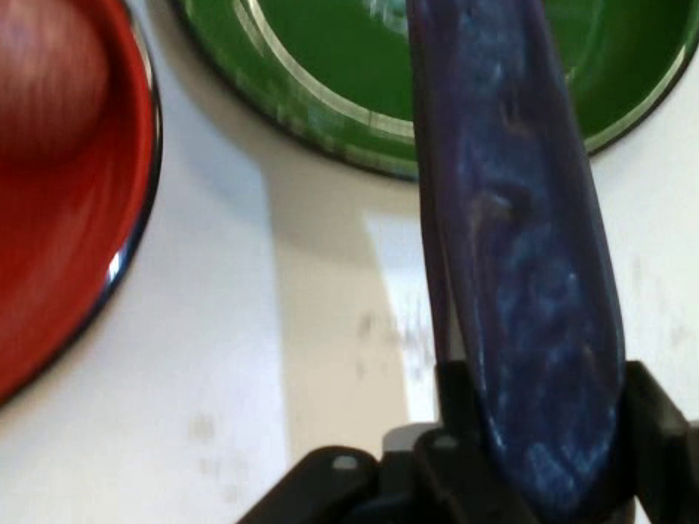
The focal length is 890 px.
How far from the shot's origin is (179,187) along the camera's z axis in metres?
0.350

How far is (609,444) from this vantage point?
15.7 centimetres

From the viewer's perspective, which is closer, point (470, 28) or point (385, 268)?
point (470, 28)

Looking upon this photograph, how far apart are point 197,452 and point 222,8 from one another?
17.1cm

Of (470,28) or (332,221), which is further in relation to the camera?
(332,221)

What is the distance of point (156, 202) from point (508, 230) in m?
0.209

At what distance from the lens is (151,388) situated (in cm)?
32.8

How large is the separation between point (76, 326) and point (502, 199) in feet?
0.570

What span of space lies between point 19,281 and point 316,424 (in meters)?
0.118

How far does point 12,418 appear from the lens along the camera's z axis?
320 millimetres

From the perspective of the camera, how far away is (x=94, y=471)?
0.318 metres

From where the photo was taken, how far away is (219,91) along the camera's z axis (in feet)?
1.191

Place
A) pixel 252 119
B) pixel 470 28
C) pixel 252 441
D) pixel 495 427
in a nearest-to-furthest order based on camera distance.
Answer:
pixel 495 427, pixel 470 28, pixel 252 441, pixel 252 119

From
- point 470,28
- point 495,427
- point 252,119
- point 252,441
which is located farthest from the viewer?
point 252,119

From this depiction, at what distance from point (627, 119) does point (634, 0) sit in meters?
0.074

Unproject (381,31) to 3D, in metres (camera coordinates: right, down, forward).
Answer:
(0.013, -0.096, 0.372)

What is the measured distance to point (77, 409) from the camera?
323mm

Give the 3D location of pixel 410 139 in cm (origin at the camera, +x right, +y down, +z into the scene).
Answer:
(2.4, -4.8, 34.6)

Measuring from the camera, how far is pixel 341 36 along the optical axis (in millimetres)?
370

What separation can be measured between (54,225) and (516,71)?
0.701 feet

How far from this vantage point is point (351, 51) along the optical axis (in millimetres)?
368

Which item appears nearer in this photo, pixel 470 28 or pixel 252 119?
pixel 470 28

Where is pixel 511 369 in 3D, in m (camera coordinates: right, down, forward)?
(0.029, 0.019, 0.160)
